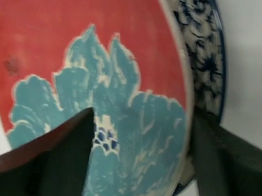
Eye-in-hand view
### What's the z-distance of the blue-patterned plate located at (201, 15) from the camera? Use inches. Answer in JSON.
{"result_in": 4.8}

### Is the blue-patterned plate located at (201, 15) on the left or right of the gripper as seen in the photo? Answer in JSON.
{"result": "right"}

